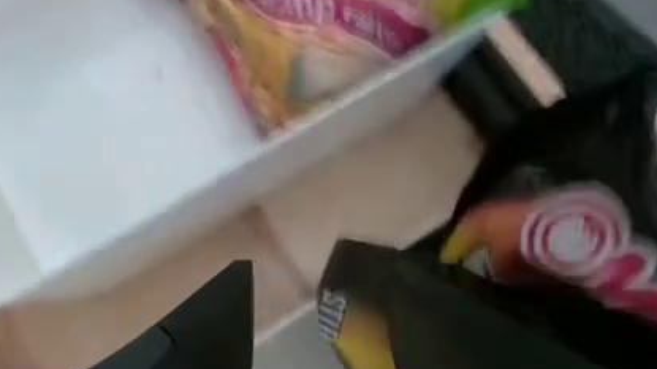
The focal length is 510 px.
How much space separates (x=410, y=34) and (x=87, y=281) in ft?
0.438

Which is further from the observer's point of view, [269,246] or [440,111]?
[440,111]

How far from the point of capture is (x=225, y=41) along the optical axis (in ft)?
0.603

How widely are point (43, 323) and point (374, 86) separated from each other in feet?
0.500

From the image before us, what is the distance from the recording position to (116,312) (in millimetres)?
191

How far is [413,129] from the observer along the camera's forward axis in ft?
0.735

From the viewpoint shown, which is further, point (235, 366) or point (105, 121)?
point (105, 121)

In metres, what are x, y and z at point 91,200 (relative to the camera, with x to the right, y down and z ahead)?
(-0.094, 0.006, 0.194)

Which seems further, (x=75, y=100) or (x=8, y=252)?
(x=75, y=100)

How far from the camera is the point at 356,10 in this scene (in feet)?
0.554

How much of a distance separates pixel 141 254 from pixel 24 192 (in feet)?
0.208

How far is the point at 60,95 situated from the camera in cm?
20.7

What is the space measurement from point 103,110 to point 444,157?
0.473ft

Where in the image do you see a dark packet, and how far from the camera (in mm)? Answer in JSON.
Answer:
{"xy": [553, 273], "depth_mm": 114}

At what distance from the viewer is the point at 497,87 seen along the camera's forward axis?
210mm

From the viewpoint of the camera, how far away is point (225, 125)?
8.20 inches

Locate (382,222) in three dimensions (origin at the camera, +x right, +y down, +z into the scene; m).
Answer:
(0.021, 0.016, 0.212)

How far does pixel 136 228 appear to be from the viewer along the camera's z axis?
0.446ft
